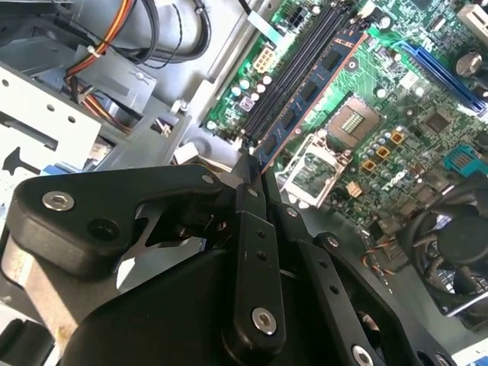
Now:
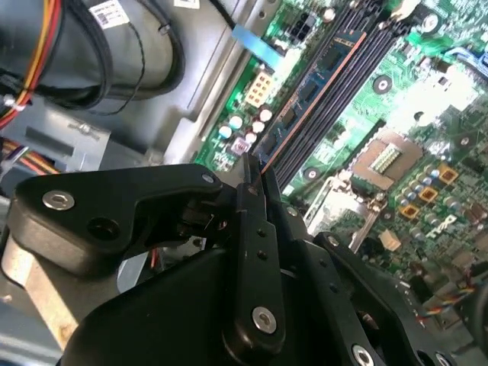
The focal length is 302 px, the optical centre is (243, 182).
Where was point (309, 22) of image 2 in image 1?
[302, 14]
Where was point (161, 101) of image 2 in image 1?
[189, 65]
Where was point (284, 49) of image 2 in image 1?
[284, 32]
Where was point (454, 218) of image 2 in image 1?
[402, 175]
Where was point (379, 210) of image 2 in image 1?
[346, 163]
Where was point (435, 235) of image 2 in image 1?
[388, 189]
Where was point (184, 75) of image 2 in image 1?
[209, 46]
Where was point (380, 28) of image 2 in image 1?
[351, 23]
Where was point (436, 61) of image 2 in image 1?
[389, 50]
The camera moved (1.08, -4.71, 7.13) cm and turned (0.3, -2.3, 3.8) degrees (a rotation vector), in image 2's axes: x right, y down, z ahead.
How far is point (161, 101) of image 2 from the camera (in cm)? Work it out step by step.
Same point in image 1: (189, 65)
Lens distortion: small
Corrected for the turn = (189, 65) rotated by (-0.3, 2.3, -3.8) degrees = (194, 71)
Shift in x = 194 - 161 = 33 px
Pixels from centre = 194 - 243 = -49 px
Depth = (focal length * move right - pixels from centre * move ahead) / shift = (302 * 1.08 - (-49) * 7.13) / 33 = (326.16 - (-349.37)) / 33 = 675.53 / 33 = 20.5 cm
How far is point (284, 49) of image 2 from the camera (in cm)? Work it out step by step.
Same point in image 1: (284, 32)
Lens distortion: small
Corrected for the turn = (284, 32) rotated by (-0.3, 2.3, -3.8) degrees = (286, 30)
Shift in y = 30 - 49 = -19 px
Pixels from centre = 30 - 182 = -152 px
Depth = (focal length * move down - pixels from centre * move ahead) / shift = (302 * (-4.71) - (-152) * 7.13) / (-19) = (-1422.42 - (-1083.76)) / (-19) = -338.66 / (-19) = 17.8 cm
